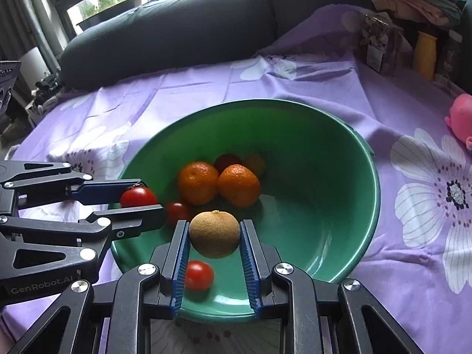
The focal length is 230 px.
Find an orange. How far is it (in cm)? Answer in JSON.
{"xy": [239, 187], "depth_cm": 20.4}
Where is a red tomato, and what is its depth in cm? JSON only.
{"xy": [138, 195], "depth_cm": 15.2}
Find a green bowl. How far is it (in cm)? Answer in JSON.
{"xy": [317, 210], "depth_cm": 19.6}
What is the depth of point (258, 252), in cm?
9.1
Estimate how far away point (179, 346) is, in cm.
12.7
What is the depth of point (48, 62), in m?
0.986
